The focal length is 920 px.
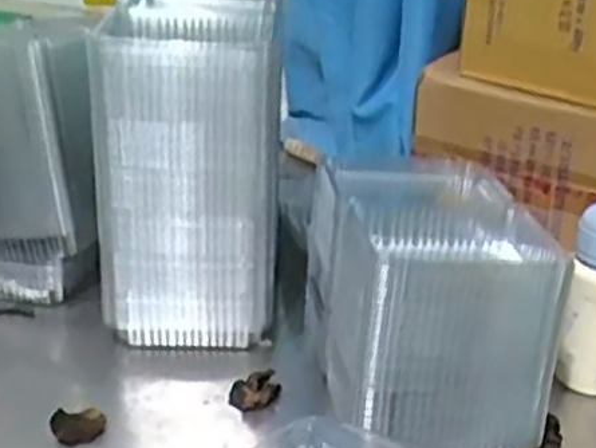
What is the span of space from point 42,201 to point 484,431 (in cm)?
55.3

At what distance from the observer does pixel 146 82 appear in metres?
0.886

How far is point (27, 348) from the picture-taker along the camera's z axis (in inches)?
40.94

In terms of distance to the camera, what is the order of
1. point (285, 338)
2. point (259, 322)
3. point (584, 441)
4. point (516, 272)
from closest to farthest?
point (516, 272) < point (584, 441) < point (259, 322) < point (285, 338)

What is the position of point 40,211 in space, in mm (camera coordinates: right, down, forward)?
(-287, -14, 1049)

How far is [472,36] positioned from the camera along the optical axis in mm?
1190

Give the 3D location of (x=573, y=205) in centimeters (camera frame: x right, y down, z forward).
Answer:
(33.5, -2.2, 110.6)

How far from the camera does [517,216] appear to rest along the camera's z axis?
2.794 feet

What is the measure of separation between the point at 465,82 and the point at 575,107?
160 millimetres

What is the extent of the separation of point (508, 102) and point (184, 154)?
0.452m

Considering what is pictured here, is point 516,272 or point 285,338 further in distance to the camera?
point 285,338

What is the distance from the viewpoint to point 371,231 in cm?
84.8

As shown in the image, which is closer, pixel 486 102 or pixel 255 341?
pixel 255 341

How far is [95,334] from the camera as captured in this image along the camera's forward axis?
1.045m

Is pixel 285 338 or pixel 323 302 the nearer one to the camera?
pixel 323 302

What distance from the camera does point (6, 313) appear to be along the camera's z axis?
1065mm

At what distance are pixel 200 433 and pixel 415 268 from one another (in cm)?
28.4

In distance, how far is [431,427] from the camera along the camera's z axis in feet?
2.521

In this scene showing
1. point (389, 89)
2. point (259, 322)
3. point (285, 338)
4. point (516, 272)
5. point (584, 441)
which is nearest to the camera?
point (516, 272)

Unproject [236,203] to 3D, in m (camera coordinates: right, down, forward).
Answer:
(-0.062, -0.021, 0.937)

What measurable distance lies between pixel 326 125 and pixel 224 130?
0.674 metres

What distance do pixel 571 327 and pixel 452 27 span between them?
47.6 centimetres

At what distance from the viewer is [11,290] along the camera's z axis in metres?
1.081
